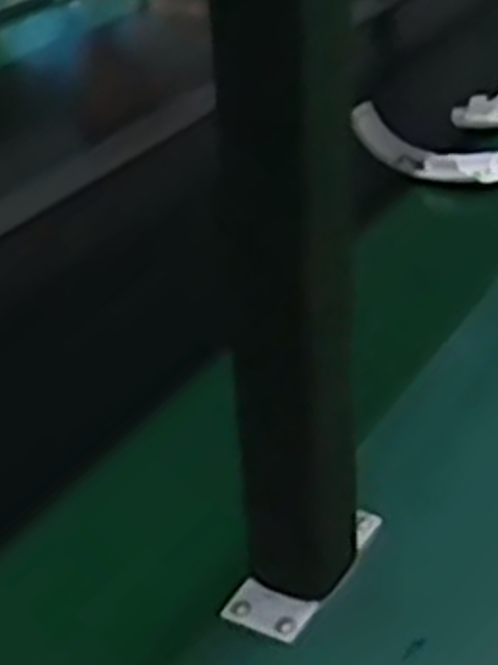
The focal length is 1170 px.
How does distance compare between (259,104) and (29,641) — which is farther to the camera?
(29,641)

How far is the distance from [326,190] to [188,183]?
61 millimetres

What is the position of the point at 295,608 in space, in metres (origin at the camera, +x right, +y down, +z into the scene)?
(0.023, 0.136, 0.583)

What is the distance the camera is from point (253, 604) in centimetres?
58.9

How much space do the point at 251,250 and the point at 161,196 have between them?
47 millimetres

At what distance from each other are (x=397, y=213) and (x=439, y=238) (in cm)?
4.8

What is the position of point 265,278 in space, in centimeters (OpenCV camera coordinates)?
(0.7, -2.4, 51.0)

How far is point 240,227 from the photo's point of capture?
50.0 centimetres

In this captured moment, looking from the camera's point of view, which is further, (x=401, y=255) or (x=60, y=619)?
(x=401, y=255)

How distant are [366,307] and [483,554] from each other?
54.6 cm

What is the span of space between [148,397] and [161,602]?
10.5 cm

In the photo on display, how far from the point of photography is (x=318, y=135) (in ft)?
1.536

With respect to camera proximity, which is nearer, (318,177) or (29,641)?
(318,177)

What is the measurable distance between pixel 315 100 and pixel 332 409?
0.524 ft

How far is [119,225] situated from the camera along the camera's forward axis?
537 mm

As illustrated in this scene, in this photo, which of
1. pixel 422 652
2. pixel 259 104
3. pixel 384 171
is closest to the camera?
pixel 259 104

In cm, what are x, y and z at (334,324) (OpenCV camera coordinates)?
(3.8, -0.3, 51.6)

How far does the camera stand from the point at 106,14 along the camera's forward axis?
216.2 centimetres

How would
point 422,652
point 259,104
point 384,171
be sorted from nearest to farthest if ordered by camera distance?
point 259,104 < point 422,652 < point 384,171

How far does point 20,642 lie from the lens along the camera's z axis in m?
0.608

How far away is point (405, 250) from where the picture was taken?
3.544 feet

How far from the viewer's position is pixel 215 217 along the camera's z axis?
0.504 meters

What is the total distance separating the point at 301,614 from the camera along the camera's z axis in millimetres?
580
